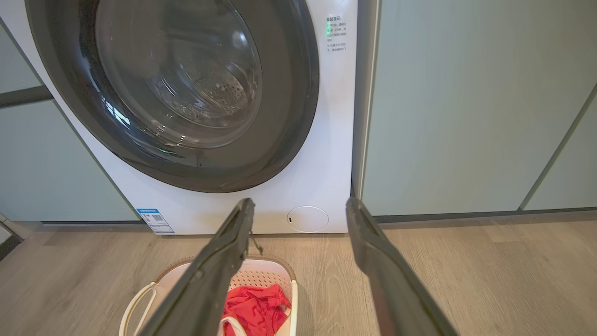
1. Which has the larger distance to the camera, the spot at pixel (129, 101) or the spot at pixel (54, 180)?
The spot at pixel (54, 180)
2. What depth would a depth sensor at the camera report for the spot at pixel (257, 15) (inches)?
13.0 inches
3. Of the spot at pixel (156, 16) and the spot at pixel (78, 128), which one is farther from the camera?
The spot at pixel (78, 128)
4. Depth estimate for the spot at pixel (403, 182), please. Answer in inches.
21.4 inches
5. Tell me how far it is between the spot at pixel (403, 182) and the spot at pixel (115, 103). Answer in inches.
25.3 inches
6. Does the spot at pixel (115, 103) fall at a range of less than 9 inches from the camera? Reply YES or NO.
NO
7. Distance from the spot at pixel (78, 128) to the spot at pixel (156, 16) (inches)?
12.5 inches
